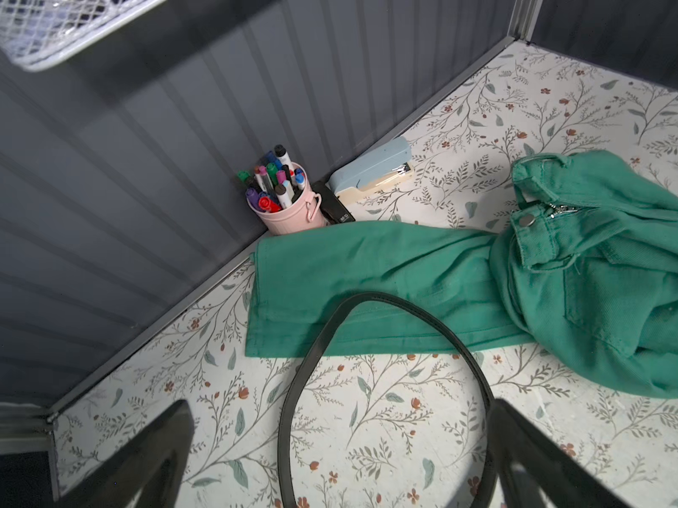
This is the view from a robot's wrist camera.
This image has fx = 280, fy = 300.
How far is the belt at (374, 297) from me, looking through this camera?
(a) 408 mm
(b) 854 mm
(c) 3753 mm
(d) 1791 mm
a
the point at (161, 81) further from lens than the point at (81, 22)
(a) Yes
(b) No
a
The point at (267, 195) and the point at (624, 153): which one is nearer to the camera?
(a) the point at (267, 195)
(b) the point at (624, 153)
a
